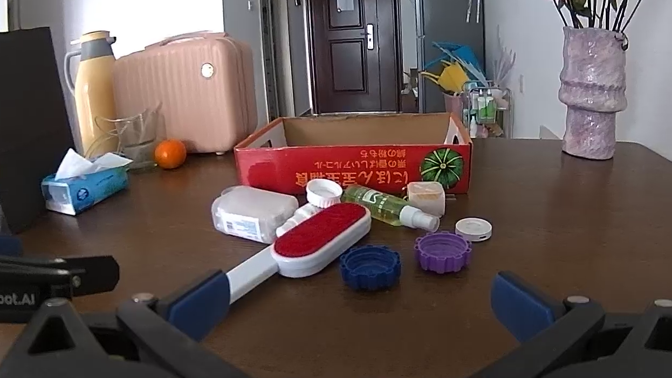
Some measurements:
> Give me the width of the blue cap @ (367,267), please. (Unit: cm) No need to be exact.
5 centimeters
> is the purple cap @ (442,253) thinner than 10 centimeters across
Yes
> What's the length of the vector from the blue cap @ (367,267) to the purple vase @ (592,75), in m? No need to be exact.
0.54 meters
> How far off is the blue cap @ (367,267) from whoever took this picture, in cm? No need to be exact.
35 centimeters
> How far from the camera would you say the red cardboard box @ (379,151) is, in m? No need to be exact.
0.52 meters
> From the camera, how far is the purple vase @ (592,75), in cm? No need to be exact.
60 centimeters
